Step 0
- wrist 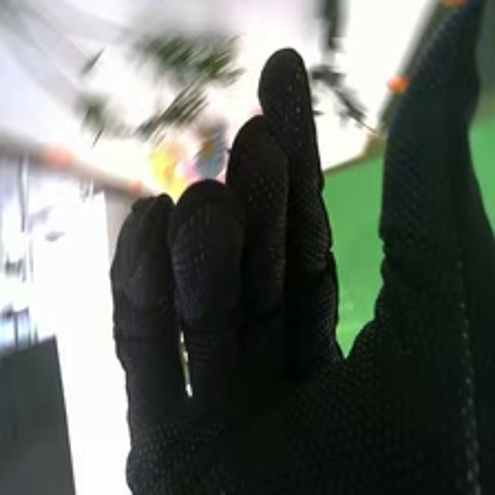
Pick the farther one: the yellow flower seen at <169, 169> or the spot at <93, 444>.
spot at <93, 444>
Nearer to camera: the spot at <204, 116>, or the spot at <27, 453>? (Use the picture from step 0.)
spot at <204, 116>
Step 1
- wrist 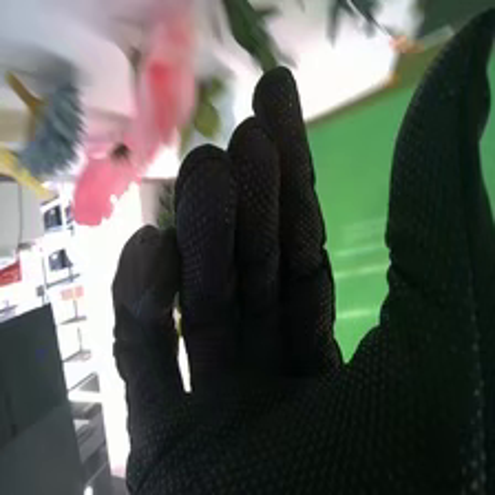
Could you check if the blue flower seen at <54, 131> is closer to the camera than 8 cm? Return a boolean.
False
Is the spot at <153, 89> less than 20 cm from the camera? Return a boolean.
True
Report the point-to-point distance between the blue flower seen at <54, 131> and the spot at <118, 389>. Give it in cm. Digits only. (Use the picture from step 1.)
337.8
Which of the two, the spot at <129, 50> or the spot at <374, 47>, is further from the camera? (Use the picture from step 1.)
spot at <374, 47>
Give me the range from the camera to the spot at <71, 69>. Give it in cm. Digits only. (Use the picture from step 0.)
14.8
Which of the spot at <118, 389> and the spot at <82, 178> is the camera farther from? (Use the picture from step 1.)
spot at <118, 389>
